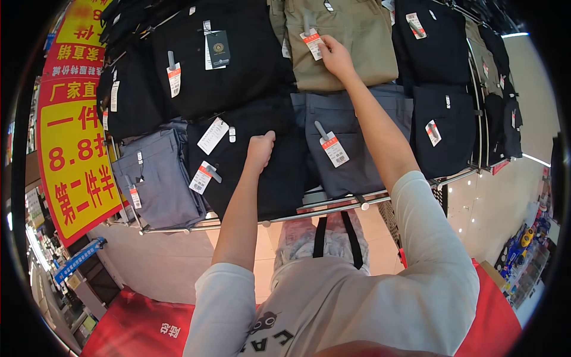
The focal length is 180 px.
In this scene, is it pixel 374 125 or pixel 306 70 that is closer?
pixel 374 125

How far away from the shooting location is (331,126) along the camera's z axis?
46.6 cm

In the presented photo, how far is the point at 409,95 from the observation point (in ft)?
1.355

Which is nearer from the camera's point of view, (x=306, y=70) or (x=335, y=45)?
(x=335, y=45)

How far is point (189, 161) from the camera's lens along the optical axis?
18.97 inches

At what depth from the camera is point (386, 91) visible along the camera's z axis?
44.7 cm

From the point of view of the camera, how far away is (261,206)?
1.639 ft

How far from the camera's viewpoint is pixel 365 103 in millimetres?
327

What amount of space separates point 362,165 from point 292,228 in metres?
0.405

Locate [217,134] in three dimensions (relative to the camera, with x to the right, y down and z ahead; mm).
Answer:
(-193, -123, 473)

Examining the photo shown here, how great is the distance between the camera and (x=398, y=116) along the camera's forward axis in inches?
17.48

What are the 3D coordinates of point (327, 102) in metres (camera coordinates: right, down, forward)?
(0.109, -0.205, 0.457)

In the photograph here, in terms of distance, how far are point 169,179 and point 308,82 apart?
49.9 centimetres

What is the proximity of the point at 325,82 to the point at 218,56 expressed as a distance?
282 millimetres

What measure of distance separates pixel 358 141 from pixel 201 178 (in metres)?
0.451

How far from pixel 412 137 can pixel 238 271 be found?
0.584 metres

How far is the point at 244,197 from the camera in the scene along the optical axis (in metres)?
0.348

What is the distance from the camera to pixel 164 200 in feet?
1.703

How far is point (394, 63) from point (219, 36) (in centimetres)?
47.8

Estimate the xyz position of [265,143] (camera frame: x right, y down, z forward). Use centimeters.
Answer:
(-5.2, -8.7, 44.6)
